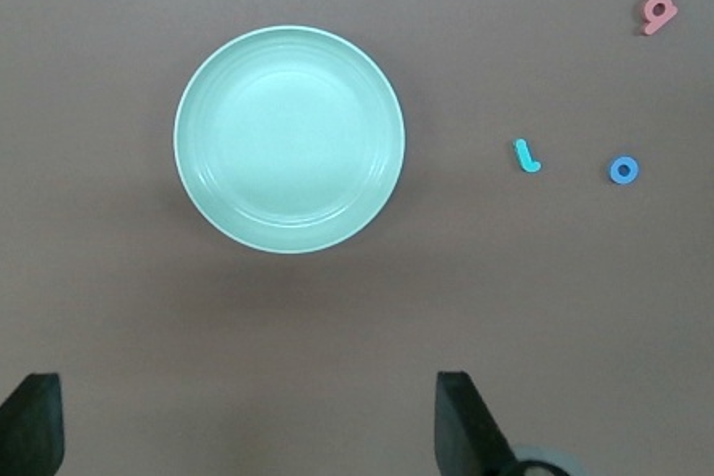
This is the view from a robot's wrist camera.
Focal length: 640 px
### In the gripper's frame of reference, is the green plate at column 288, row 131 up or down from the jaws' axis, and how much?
up by 40 mm

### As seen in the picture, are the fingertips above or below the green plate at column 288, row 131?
below

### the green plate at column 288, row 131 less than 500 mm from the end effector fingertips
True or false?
true

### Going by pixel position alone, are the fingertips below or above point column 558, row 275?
below

